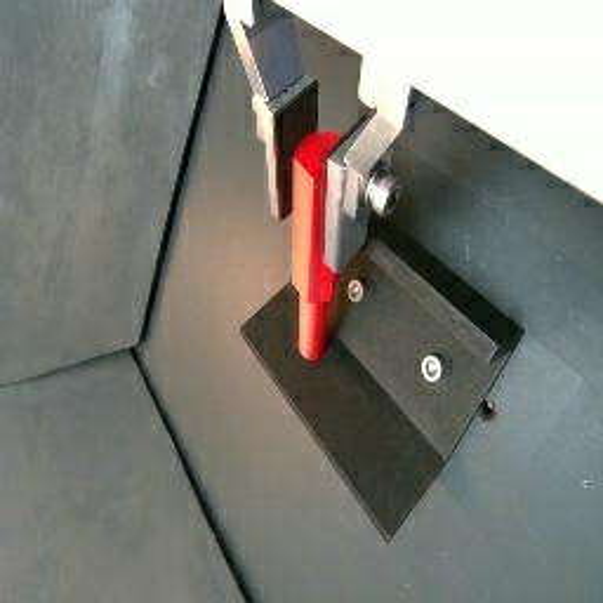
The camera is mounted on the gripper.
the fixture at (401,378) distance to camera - 189 mm
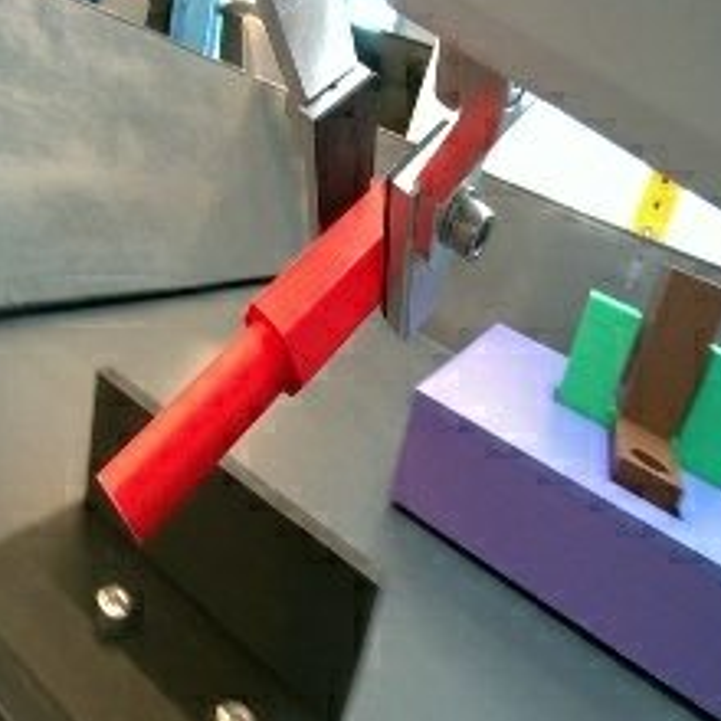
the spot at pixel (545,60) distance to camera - 69 mm
